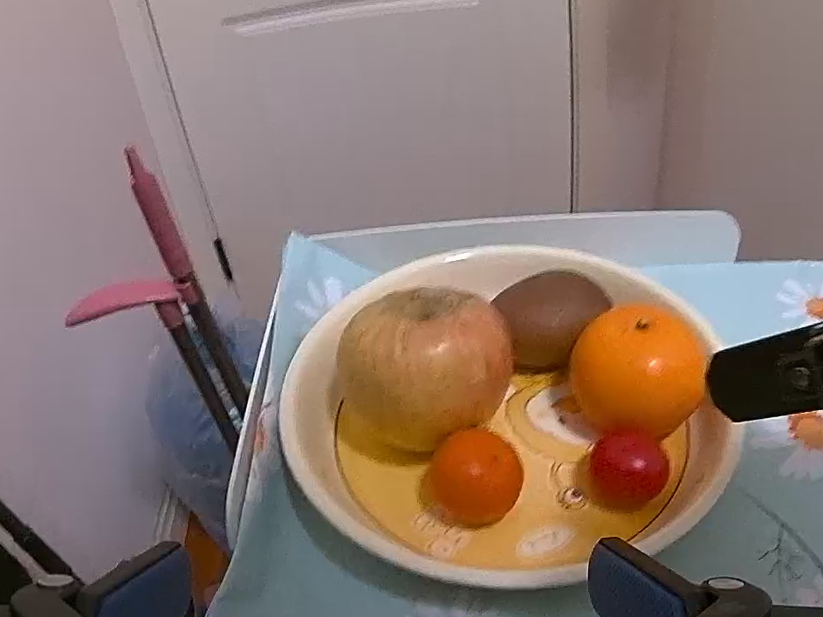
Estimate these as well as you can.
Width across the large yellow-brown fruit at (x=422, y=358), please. around 71 mm
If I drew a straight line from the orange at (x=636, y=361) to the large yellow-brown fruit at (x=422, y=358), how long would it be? around 88 mm
